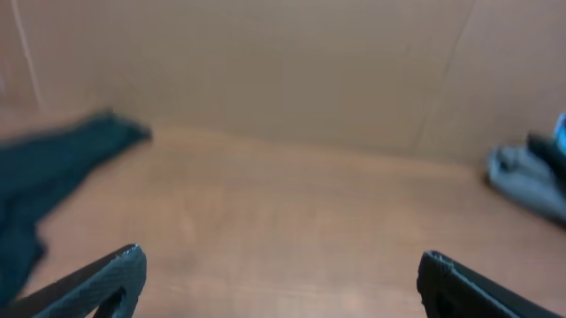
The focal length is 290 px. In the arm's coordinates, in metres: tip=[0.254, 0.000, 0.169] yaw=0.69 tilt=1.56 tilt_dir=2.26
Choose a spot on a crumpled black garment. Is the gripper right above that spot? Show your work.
Crumpled black garment: at (44, 172)
Going straight down, the gripper lands: below the picture
Gap right in the picture: about -0.280 m
Gap up in the picture: about 0.242 m
Picture right, in the arm's axes = (cos(yaw), sin(yaw)) = (cos(0.69), sin(0.69)) = (0.771, 0.637)
Picture up, in the arm's axes = (-sin(yaw), cos(yaw)) = (-0.637, 0.771)
Move = gap right * picture right + gap up * picture up = -0.280 * (0.771, 0.637) + 0.242 * (-0.637, 0.771) = (-0.370, 0.008) m
Target = tip + move = (0.254, 0.000) + (-0.370, 0.008) = (-0.116, 0.008) m
Distance to move = sqrt((-0.370)^2 + 0.008^2) = 0.370 m
Lined up (within 0.02 m)? 0.370 >= 0.02, so no
